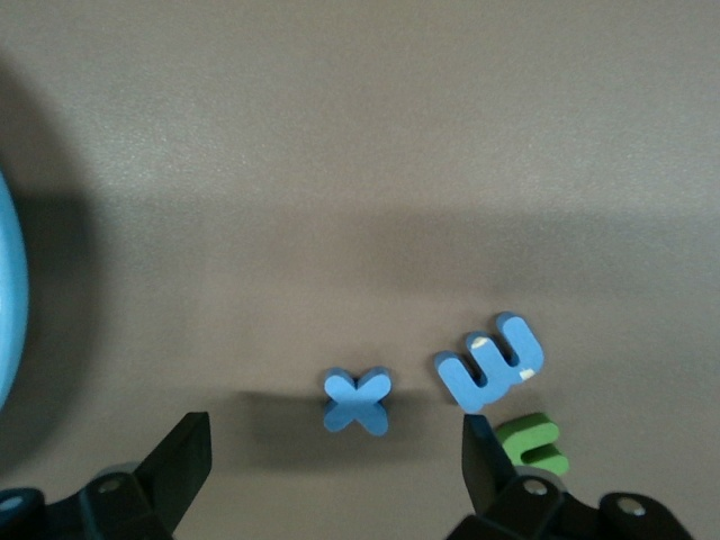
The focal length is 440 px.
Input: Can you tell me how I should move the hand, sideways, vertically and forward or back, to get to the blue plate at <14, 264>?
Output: Left by 9.3 cm / up by 6.8 cm / back by 3.1 cm
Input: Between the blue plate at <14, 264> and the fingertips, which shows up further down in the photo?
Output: The fingertips
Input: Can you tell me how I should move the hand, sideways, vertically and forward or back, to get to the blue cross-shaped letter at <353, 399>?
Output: Right by 0.7 cm / up by 1.6 cm / back by 0.2 cm
